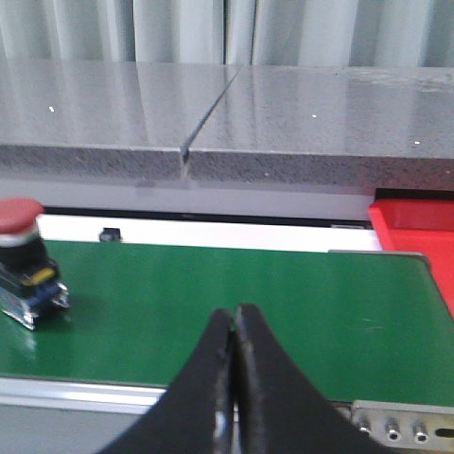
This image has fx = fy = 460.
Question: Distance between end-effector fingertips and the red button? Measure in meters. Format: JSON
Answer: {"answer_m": 0.205}

